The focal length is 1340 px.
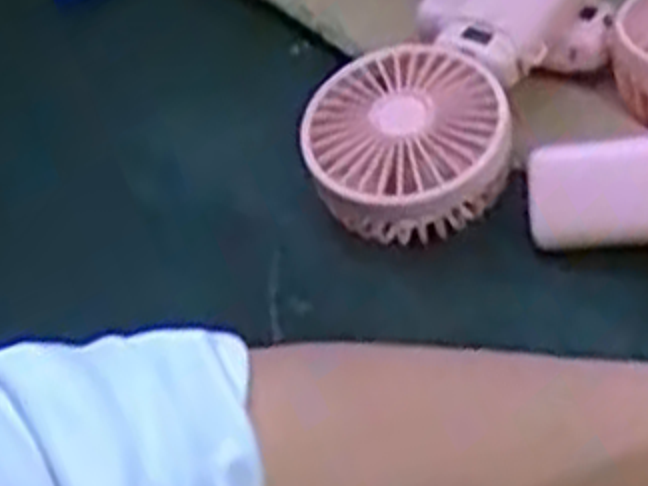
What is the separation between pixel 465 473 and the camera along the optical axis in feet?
1.103

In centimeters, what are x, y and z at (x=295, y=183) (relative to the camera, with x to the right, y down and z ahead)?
(-1.2, -2.5, 56.8)

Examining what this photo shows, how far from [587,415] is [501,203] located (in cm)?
21.1

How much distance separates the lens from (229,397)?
0.298 meters

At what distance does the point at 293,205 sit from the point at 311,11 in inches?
5.55

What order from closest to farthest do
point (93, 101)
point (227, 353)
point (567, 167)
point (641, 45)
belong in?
point (227, 353) < point (567, 167) < point (641, 45) < point (93, 101)

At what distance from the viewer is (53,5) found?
0.687m

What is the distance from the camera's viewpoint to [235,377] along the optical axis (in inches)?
11.90

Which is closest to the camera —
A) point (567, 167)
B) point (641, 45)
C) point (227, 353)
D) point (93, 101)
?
point (227, 353)

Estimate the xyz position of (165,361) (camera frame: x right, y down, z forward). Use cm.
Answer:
(-3.6, 2.7, 30.3)

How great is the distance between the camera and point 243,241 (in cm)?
59.0

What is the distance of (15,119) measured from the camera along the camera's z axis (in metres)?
0.792

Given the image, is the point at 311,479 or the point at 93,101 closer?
the point at 311,479

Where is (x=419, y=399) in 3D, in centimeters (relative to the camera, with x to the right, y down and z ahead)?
(2.4, 3.9, 33.2)

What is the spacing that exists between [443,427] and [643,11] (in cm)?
32.4

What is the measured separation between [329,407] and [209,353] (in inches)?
1.24

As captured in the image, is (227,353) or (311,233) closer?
(227,353)

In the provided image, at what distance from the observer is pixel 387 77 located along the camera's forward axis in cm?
56.4

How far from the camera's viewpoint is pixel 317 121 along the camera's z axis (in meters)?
0.556

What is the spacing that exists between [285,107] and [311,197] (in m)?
0.039

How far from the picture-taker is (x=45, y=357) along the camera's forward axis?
1.033 ft

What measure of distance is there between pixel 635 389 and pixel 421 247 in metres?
0.214

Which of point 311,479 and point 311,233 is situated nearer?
point 311,479
